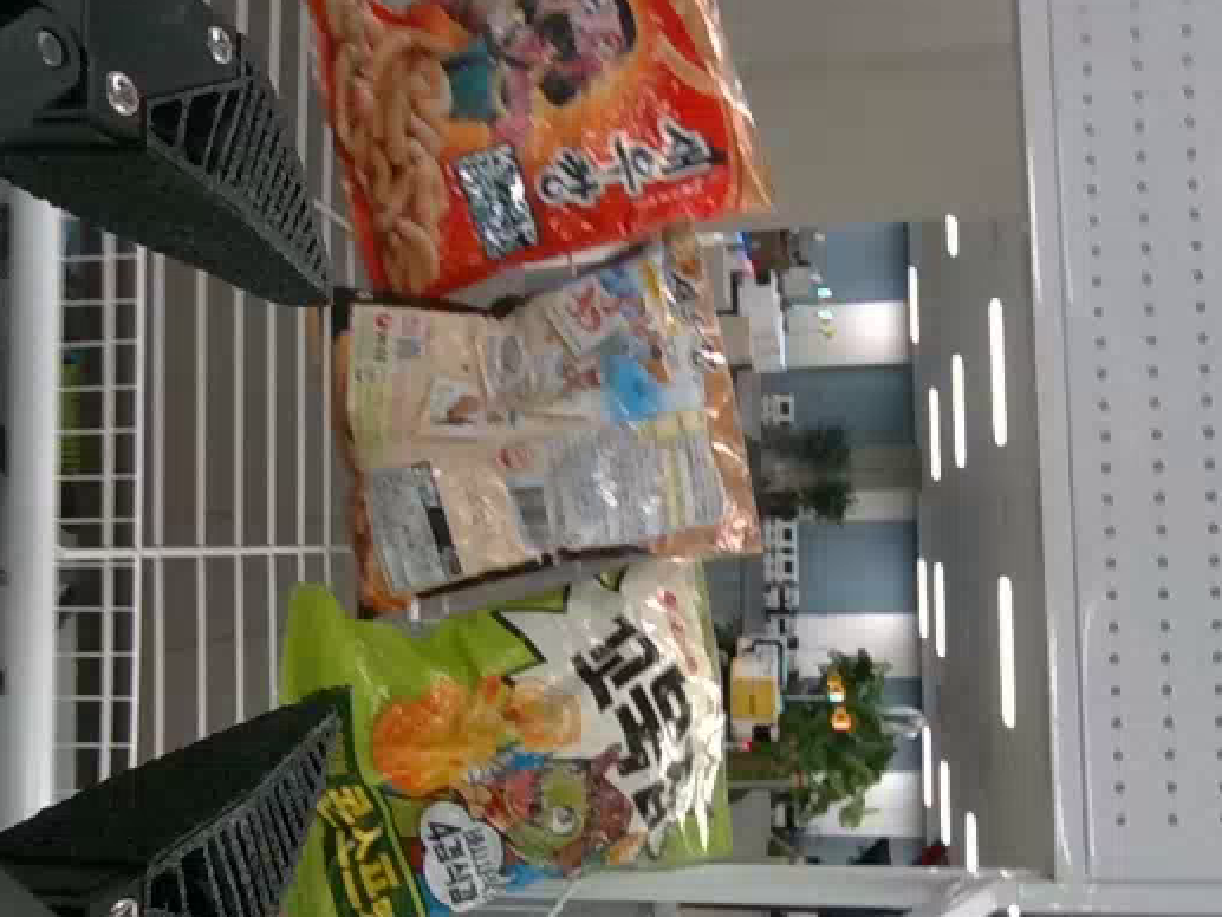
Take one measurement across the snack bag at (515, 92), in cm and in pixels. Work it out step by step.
Actual span ≈ 19.7 cm
Edges: (335, 134), (724, 44)
Span in pixels = sqrt((724 - 335)^2 + (134 - 44)^2) = 399 px
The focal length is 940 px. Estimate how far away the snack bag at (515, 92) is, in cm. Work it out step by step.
Depth = focal length * actual span / span in pixels = 940 * 19.7 / 399 = 46.4 cm
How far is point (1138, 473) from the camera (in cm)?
46.8
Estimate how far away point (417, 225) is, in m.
0.46
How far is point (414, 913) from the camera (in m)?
0.40
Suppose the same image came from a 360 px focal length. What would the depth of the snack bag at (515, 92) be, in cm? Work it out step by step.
Depth = focal length * actual span / span in pixels = 360 * 19.7 / 399 = 17.8 cm
